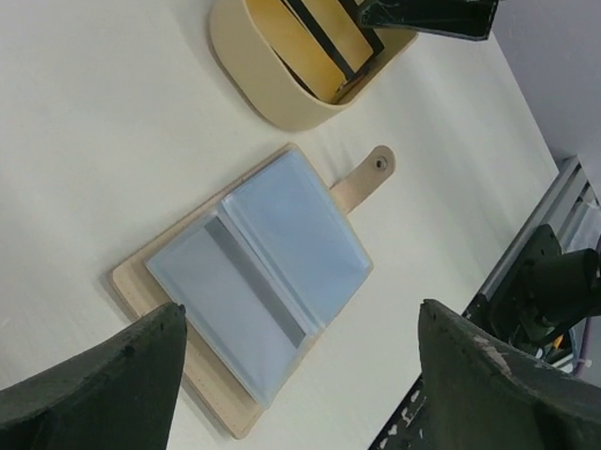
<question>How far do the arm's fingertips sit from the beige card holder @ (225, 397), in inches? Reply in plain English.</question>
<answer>Distance from the fingertips to the beige card holder: 4.7 in.</answer>
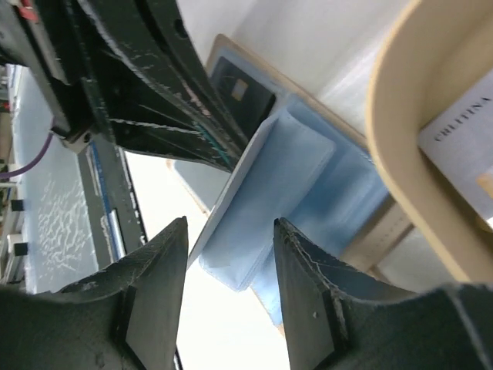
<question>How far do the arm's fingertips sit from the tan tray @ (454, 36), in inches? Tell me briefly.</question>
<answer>Distance from the fingertips to the tan tray @ (454, 36): 4.1 in.</answer>
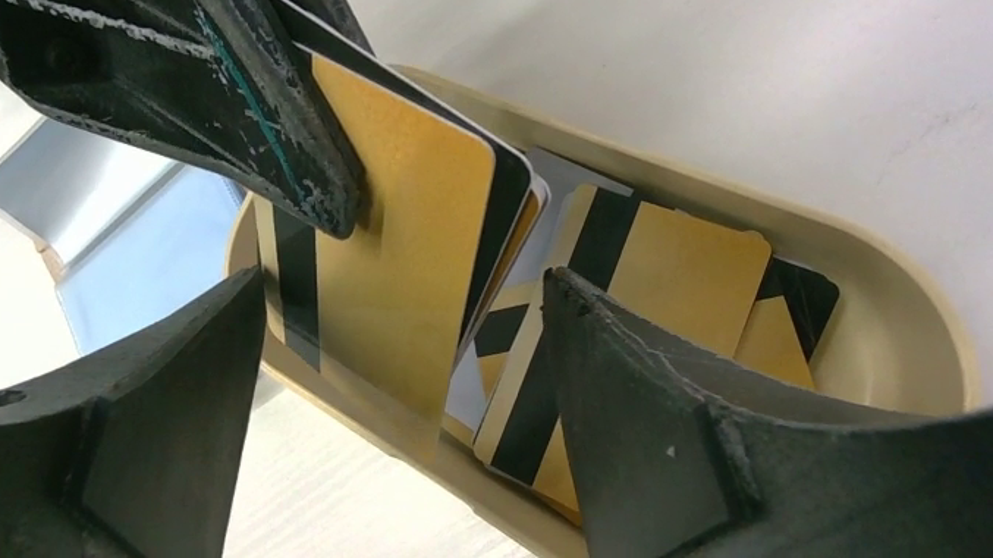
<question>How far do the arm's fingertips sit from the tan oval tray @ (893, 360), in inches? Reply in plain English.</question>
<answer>Distance from the fingertips to the tan oval tray: 4.9 in.</answer>
